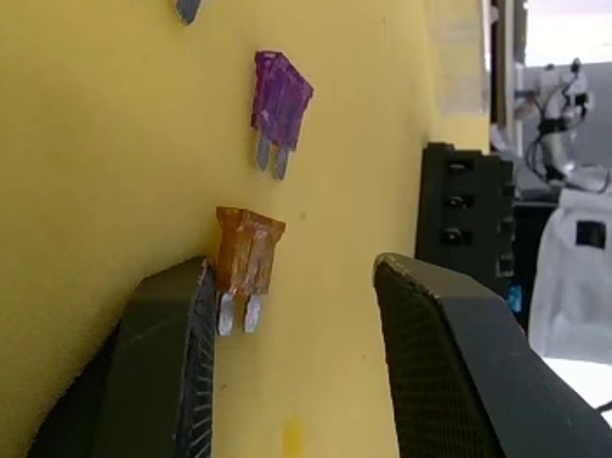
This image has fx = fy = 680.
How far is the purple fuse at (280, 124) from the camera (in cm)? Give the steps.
True span ≈ 2.3 cm
Opposite edges: (277, 178), (285, 55)
Span in pixels = √((285 − 277)² + (178 − 55)²) = 123 px
Depth = focal length × true span / span in pixels = 680 × 2.3 / 123 = 12.7 cm
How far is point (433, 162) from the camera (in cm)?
26.2
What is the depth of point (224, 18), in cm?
10.9
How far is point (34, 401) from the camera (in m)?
0.070
